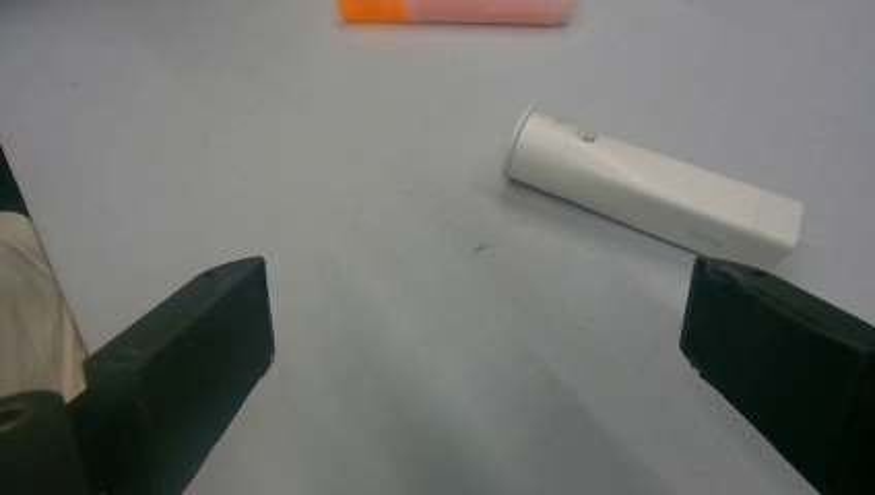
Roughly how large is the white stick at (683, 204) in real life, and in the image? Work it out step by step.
Real span: about 8.7 cm
Endpoints: (511, 146), (798, 243)
Apparent span = sqrt((798 - 511)^2 + (243 - 146)^2) = 303 px
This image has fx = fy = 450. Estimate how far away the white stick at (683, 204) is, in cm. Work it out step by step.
Depth = focal length * real span / apparent span = 450 * 8.7 / 303 = 12.9 cm
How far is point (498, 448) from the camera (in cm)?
12.1
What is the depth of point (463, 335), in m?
0.14
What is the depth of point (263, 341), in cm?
8.6
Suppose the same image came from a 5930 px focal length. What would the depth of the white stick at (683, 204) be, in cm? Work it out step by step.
Depth = focal length * real span / apparent span = 5930 * 8.7 / 303 = 170.3 cm
